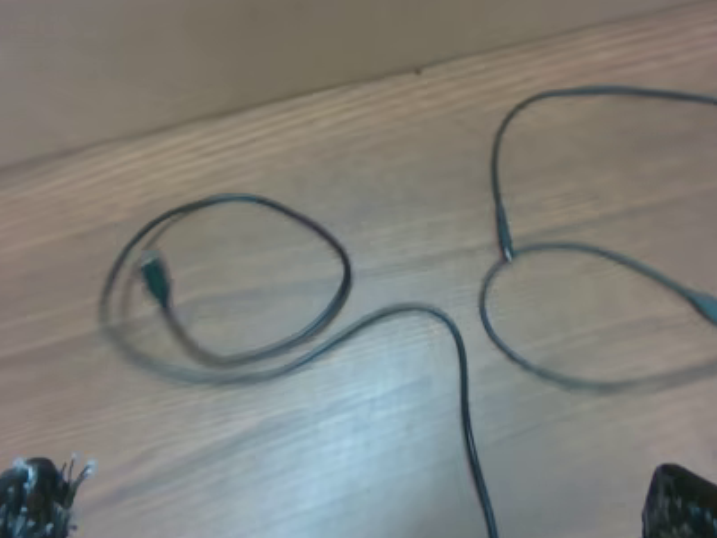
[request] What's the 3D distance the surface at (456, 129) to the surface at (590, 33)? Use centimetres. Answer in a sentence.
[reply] The actual distance between the surface at (456, 129) and the surface at (590, 33) is close to 15.0 cm.
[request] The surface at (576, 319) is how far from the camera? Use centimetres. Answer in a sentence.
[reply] In this image, the depth of the surface at (576, 319) is roughly 40.5 cm.
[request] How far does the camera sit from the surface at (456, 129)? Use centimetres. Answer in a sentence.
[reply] The distance from the camera to the surface at (456, 129) is 46.7 cm.
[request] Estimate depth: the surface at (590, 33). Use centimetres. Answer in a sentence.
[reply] The distance between the lens and the surface at (590, 33) is 49.3 cm.
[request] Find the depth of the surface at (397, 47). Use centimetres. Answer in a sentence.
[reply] Looking through the camera, the surface at (397, 47) is about 46.6 cm away.
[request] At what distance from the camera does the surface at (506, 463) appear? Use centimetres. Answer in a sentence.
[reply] Relative to the camera, the surface at (506, 463) sits at a depth of 37.4 cm.
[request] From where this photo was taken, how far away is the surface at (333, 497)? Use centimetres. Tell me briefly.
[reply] The camera depth at the surface at (333, 497) is 37.4 cm.
